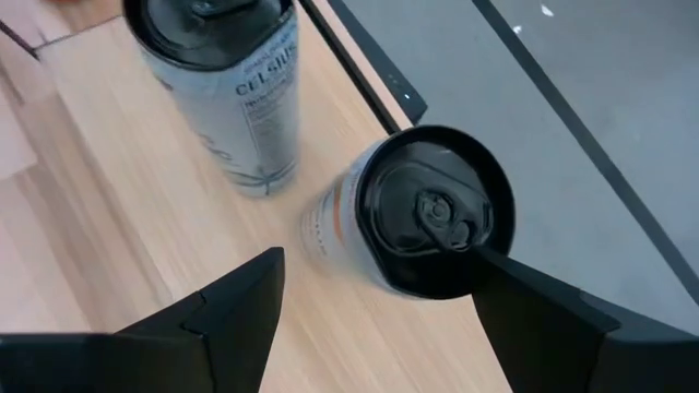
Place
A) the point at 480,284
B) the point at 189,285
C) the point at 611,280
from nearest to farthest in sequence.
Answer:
the point at 480,284, the point at 189,285, the point at 611,280

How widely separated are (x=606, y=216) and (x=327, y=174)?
4.755 feet

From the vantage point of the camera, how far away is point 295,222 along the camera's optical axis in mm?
260

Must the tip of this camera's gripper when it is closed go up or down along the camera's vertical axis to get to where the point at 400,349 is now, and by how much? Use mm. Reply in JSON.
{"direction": "down", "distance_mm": 89}

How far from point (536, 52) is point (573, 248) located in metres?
0.78

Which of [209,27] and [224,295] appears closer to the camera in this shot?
[224,295]

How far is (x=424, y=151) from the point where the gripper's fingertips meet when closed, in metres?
0.04

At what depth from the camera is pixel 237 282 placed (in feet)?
0.25

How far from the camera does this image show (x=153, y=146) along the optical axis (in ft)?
0.84

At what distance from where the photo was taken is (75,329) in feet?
0.87

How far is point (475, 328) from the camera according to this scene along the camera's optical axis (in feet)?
0.87

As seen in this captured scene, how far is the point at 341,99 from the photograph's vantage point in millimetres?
285

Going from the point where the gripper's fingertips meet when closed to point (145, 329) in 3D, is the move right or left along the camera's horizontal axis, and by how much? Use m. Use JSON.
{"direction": "left", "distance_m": 0.044}

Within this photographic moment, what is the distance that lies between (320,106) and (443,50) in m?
1.22

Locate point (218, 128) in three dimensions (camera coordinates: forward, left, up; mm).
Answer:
(146, 53, 29)

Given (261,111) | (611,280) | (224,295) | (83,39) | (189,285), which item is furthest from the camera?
(611,280)

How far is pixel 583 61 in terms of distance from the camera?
4.721 feet

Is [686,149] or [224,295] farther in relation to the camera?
[686,149]

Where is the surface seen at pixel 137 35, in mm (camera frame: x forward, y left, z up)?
(113, 68, 53)

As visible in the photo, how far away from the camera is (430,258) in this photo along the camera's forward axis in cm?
10.6

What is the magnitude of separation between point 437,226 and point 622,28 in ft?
6.38

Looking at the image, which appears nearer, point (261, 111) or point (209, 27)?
point (209, 27)

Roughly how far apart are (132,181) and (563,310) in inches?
10.58

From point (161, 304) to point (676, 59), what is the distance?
2.10m

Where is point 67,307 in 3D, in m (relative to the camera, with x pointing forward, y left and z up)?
(0.268, 0.215, -0.083)

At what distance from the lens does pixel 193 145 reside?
0.26 m

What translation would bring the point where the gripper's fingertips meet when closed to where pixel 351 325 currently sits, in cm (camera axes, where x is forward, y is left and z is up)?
(14.2, 0.8, -7.2)
